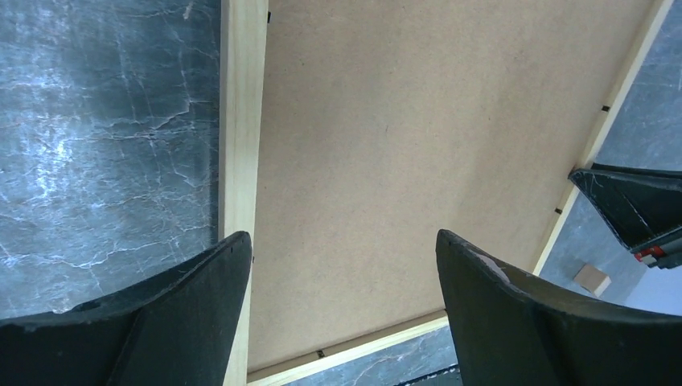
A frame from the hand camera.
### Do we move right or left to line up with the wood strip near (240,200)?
Left.

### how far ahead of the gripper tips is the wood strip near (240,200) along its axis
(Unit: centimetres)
~2.8 centimetres.

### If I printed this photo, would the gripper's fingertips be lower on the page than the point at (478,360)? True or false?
False.

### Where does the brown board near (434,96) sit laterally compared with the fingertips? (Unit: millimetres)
Right: 56 millimetres.

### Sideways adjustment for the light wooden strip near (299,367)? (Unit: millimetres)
Left: 33 millimetres.

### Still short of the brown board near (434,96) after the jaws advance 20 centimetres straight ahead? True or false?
False.

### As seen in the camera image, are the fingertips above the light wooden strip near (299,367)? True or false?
True.

